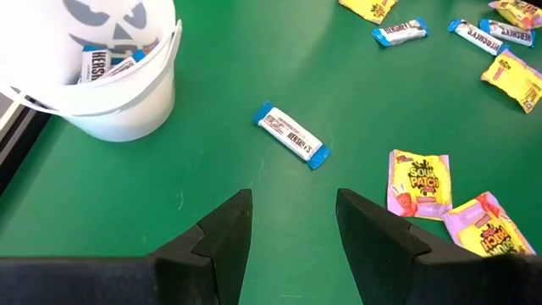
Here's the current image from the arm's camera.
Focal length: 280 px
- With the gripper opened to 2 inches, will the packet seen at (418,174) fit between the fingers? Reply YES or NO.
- NO
